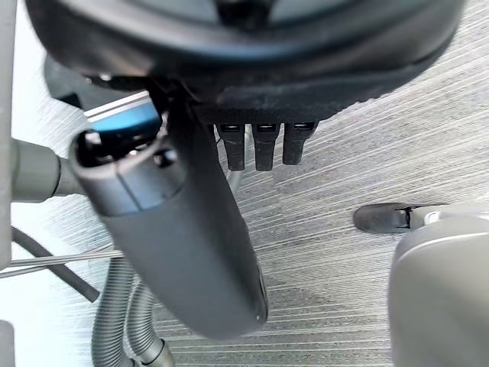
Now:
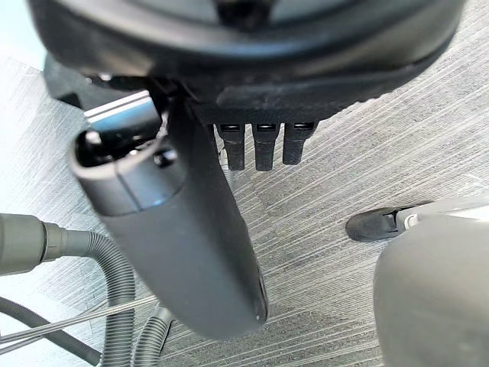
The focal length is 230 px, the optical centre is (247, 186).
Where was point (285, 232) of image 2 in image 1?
[291, 211]
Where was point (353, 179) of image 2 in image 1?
[372, 168]
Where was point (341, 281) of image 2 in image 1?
[336, 266]
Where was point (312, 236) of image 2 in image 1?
[317, 219]
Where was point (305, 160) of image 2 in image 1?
[326, 141]
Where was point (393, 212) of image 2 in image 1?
[407, 209]
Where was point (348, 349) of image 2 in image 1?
[329, 328]
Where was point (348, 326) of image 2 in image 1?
[334, 308]
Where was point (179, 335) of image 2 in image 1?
hidden
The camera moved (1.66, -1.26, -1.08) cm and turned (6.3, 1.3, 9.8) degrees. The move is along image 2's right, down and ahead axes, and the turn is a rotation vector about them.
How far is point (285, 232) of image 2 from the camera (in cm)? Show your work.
In image 1: (291, 211)
Lens distortion: small
Without the rotation = (291, 211) rotated by (-6.3, -1.3, -9.8) degrees = (292, 229)
Parallax in x = 292 − 285 = 7 px, too small to triangulate
Depth ≈ 63.8 cm
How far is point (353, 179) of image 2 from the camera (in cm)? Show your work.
In image 1: (372, 168)
Lens distortion: small
Without the rotation = (372, 168) rotated by (-6.3, -1.3, -9.8) degrees = (362, 173)
Parallax in x = 362 − 353 = 9 px, too small to triangulate
Depth ≈ 56.8 cm
